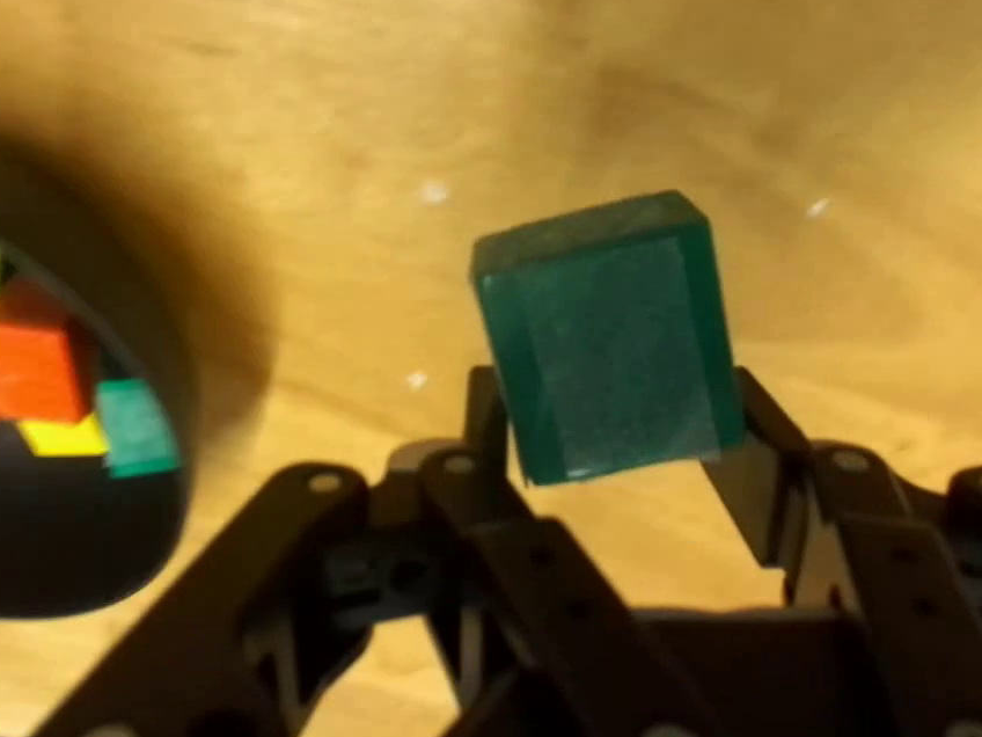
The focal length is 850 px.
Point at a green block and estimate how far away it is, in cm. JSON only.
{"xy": [595, 278], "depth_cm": 13.3}
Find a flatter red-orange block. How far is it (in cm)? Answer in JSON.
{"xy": [34, 350], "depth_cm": 24.7}
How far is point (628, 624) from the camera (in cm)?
8.4
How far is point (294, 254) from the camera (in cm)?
27.2
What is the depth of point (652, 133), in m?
0.238
